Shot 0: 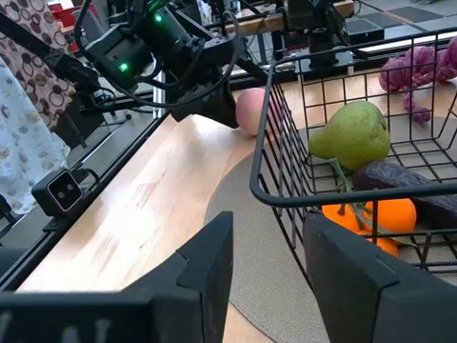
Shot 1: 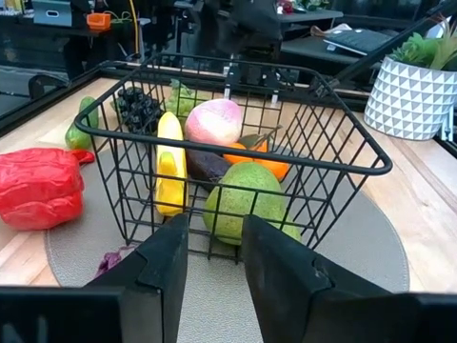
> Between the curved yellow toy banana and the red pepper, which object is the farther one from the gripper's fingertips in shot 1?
the red pepper
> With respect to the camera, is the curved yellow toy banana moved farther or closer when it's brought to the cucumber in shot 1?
farther
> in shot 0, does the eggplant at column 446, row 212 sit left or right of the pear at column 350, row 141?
right
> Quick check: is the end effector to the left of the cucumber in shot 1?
no
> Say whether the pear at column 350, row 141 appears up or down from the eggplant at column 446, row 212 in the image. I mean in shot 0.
up
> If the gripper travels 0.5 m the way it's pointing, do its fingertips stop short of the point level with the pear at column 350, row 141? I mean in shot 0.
no
